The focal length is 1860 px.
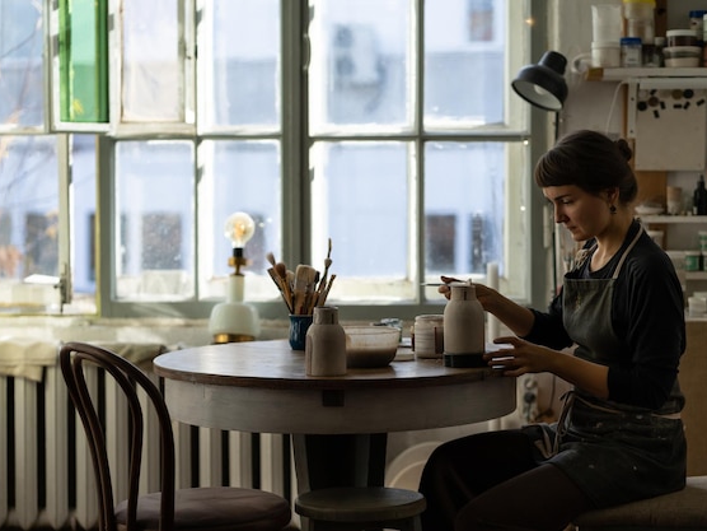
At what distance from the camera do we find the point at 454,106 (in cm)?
682

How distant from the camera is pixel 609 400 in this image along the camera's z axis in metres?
4.11

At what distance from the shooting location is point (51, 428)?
6.54 m

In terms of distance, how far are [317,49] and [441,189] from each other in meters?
0.69

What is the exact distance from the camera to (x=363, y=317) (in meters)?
6.76

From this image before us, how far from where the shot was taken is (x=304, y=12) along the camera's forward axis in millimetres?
6755

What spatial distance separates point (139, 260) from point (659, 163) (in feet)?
6.38

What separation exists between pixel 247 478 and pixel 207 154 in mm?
1223

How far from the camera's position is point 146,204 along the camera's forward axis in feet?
22.7

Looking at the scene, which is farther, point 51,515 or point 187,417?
point 51,515

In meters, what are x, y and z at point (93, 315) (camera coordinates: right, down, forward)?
(-0.96, 0.18, 6.90)

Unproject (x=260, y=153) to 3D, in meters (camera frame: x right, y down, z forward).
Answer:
(-0.34, -0.41, 6.86)

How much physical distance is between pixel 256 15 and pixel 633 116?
4.66 feet

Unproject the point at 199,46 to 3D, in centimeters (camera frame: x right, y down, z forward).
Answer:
(-57, -80, 681)

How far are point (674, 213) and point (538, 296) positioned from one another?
58 centimetres

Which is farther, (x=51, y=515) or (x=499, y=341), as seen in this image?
(x=51, y=515)

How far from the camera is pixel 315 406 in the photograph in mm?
3872

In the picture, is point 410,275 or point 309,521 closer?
point 309,521

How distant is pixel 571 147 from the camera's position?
4177 mm

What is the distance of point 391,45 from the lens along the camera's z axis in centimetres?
680

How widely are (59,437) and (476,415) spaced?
282 cm
